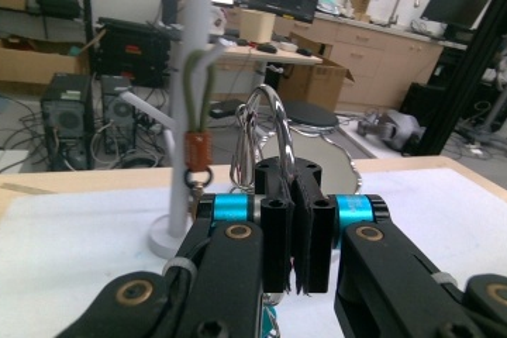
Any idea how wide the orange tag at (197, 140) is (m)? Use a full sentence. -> From the image, the width of the orange tag at (197, 140) is estimated at 0.022 metres.
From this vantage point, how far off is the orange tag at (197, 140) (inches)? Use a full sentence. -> The camera sees the orange tag at (197, 140) at a depth of 10.1 inches.
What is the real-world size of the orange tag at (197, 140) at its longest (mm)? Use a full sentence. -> The longest measurement of the orange tag at (197, 140) is around 34 millimetres.
